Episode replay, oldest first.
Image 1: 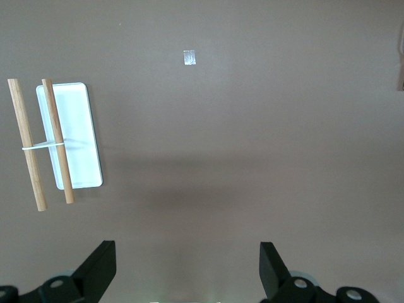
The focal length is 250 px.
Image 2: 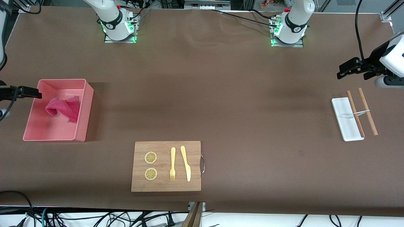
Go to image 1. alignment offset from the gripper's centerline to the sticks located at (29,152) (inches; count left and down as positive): [11.9, -1.6]
